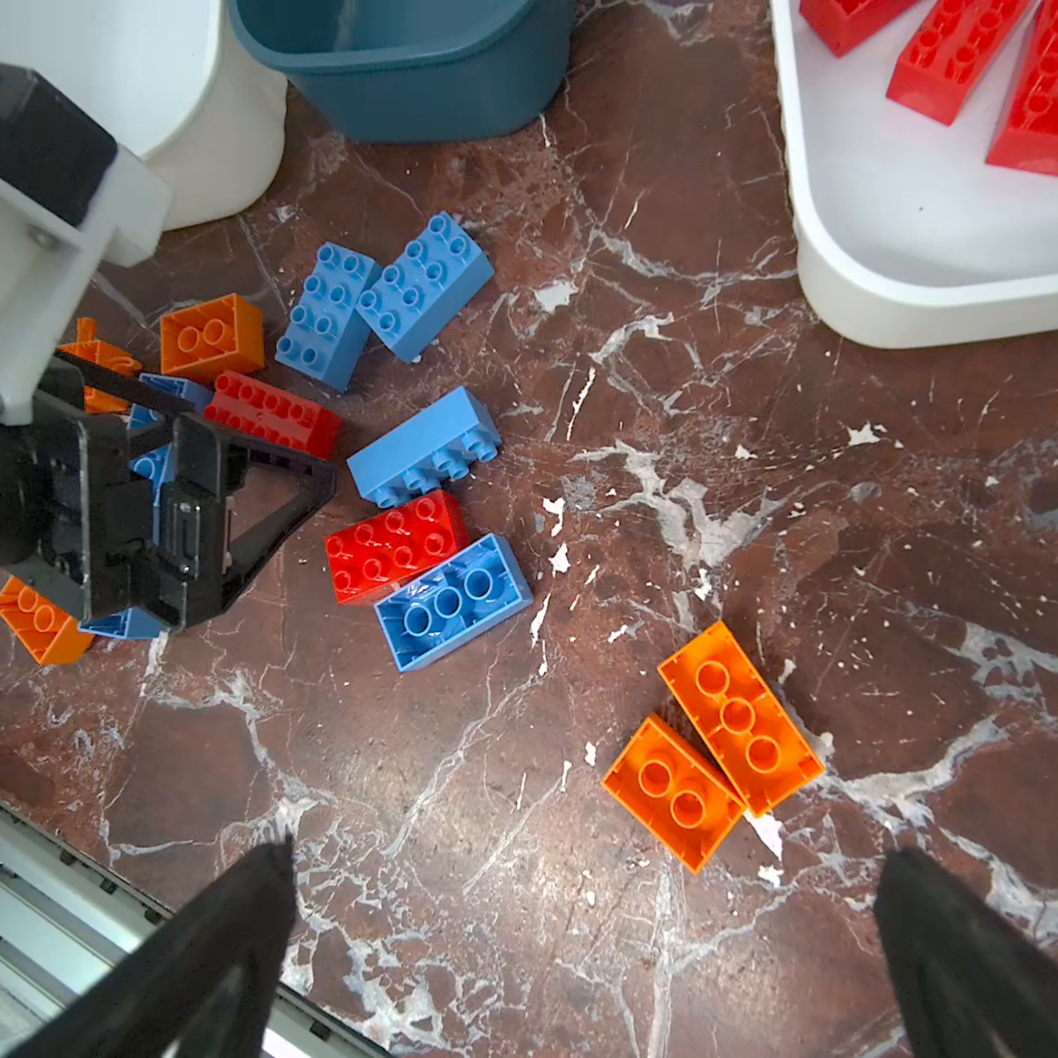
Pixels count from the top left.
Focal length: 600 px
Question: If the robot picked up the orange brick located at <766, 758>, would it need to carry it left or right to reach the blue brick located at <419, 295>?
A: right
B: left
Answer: B

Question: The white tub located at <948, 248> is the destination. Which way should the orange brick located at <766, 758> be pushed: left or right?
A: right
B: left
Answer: A

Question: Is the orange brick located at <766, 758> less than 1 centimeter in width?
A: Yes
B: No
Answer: B

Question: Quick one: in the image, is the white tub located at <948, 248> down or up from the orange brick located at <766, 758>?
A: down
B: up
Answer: B

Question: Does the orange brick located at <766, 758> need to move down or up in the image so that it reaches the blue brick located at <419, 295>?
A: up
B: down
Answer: A

